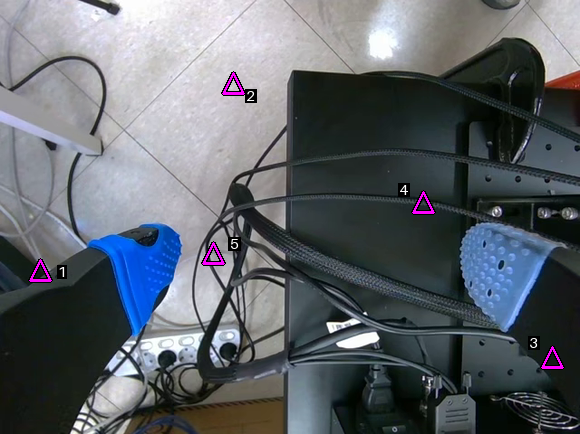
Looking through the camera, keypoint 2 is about 765 mm away.
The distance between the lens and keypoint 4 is 237 mm.
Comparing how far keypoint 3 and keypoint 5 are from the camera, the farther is keypoint 5.
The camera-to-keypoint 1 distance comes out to 720 mm.
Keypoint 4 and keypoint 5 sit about 594 mm from each other.
